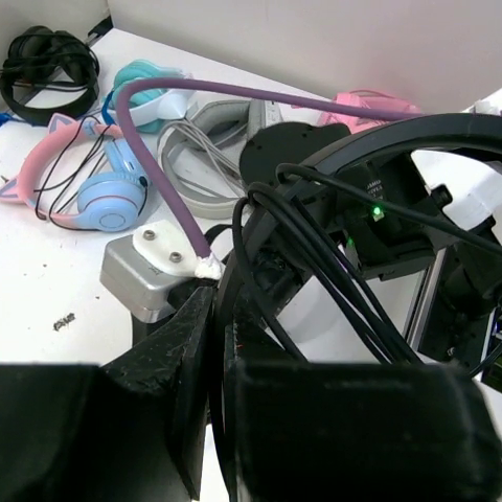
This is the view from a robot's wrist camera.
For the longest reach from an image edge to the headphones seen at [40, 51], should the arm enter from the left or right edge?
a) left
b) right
b
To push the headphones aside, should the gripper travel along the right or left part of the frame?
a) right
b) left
b
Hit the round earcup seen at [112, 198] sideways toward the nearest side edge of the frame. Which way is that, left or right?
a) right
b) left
b
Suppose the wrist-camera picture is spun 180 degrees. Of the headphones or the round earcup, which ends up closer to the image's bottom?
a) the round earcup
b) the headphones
b
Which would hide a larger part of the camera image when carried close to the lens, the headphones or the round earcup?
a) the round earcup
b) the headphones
b
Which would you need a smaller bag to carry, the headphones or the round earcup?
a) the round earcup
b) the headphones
a
